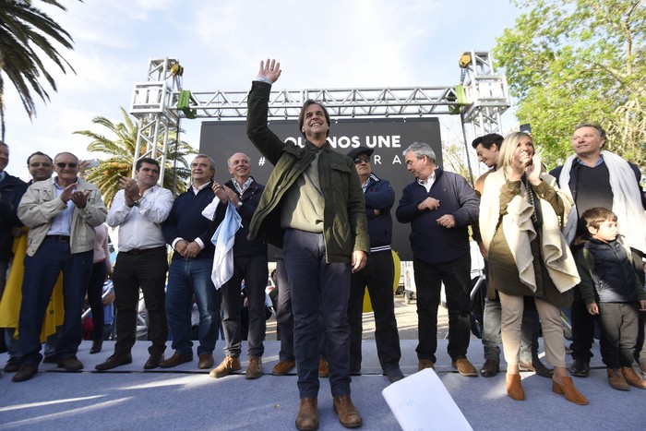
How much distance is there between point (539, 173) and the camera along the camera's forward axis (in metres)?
2.60

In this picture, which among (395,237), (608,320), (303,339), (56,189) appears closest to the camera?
(303,339)

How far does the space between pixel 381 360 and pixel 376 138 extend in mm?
5643

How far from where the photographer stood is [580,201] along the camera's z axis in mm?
3045

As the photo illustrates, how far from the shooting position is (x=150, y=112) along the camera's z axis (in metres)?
7.68

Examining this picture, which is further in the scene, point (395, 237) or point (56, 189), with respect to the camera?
point (395, 237)

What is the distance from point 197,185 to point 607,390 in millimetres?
3611

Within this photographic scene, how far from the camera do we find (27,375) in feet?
9.09

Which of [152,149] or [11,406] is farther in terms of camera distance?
[152,149]

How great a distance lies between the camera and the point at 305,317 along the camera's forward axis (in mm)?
2117

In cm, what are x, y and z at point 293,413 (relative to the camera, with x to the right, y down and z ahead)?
(-17, 119, 215)

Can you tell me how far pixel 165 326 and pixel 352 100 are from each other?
6.24 meters

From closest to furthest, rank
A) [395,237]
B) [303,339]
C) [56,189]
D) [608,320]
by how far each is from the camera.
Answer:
[303,339] → [608,320] → [56,189] → [395,237]

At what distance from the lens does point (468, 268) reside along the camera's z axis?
2.93 m

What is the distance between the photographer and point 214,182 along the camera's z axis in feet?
9.91

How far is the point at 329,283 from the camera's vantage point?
2162 mm

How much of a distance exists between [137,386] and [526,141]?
3306 mm

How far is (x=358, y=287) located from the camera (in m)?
2.86

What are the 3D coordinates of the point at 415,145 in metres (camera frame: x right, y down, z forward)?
(0.83, -0.63, 3.22)

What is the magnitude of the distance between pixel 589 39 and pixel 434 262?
13.2 metres

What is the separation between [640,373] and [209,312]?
3497 millimetres

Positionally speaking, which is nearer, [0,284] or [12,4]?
[0,284]

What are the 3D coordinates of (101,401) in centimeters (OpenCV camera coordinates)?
(-145, 123, 236)
